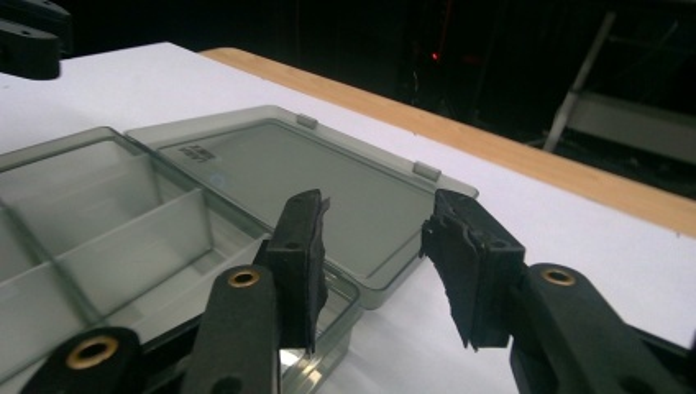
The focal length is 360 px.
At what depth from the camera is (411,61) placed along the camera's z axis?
1.57 m

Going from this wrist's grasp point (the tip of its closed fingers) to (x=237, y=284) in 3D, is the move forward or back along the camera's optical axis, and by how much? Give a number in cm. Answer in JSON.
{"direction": "back", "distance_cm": 4.5}

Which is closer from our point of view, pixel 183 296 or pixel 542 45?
pixel 183 296

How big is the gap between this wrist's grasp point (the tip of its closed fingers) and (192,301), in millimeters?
70

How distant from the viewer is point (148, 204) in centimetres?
20.7

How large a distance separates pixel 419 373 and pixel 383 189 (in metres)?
0.13

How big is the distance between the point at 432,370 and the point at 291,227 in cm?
10.9

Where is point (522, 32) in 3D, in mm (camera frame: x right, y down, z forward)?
(778, -734, 1563)

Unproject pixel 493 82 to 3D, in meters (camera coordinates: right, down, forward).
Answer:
(0.701, -0.551, 1.695)

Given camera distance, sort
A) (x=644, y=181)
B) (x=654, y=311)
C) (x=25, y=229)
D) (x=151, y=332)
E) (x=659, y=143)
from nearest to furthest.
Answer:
1. (x=151, y=332)
2. (x=25, y=229)
3. (x=654, y=311)
4. (x=659, y=143)
5. (x=644, y=181)

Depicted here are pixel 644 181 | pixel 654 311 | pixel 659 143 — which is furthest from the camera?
pixel 644 181

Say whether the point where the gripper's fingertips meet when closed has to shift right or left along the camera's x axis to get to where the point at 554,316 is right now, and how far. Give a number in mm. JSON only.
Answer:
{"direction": "right", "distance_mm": 23}

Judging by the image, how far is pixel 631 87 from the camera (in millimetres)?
1326

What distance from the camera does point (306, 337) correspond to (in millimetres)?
75

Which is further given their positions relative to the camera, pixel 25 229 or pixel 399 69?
pixel 399 69

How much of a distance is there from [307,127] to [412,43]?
139.8cm

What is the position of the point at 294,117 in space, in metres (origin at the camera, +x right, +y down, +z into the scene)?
(-0.046, -0.072, 0.319)

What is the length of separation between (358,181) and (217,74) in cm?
26.1

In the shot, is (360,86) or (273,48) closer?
(273,48)

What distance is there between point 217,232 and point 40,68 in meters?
0.12

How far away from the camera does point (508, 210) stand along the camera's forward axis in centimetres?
24.4

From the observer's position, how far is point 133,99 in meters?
0.35

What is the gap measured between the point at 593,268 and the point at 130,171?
0.872ft

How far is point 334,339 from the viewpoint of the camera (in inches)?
4.68

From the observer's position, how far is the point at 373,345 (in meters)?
0.16

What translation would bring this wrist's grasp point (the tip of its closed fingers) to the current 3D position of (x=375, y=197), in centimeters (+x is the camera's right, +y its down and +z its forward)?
(1.0, -0.8, 13.0)

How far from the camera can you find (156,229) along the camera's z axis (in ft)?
0.53
